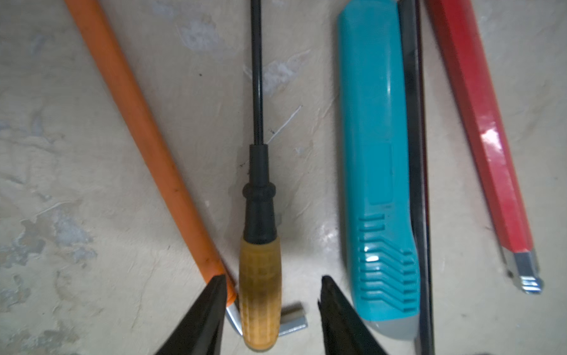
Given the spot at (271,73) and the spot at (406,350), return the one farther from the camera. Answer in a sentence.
It's the spot at (406,350).
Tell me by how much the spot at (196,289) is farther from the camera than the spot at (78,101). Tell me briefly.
29 mm farther.
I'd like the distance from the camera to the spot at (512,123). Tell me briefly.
Roughly 105 mm.
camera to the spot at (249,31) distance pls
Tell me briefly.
90 mm.
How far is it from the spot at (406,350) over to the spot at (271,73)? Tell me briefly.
Estimated: 170 mm.
